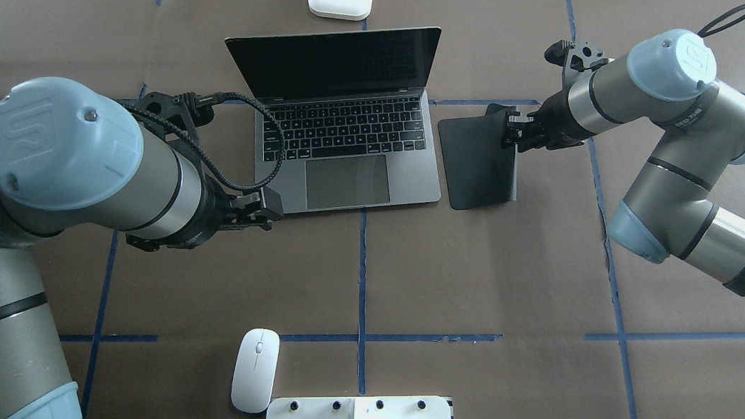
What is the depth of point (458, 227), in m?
0.82
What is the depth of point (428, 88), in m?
0.90
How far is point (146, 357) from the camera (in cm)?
74.0
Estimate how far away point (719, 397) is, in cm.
73.3
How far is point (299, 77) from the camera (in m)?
0.90
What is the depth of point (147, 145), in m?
0.33
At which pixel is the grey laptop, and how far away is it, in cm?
(361, 103), 88.9 cm
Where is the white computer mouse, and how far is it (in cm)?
(257, 357), 71.8 cm
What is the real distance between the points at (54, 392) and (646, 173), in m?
0.61
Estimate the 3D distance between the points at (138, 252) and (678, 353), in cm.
85.1
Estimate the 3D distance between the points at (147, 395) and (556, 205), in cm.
69.6
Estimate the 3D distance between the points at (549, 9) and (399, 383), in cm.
73.5
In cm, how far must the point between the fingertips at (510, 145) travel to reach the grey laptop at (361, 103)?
26.9
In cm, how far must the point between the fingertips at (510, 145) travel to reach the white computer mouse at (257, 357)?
51.2
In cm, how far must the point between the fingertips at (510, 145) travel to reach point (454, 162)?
9.8
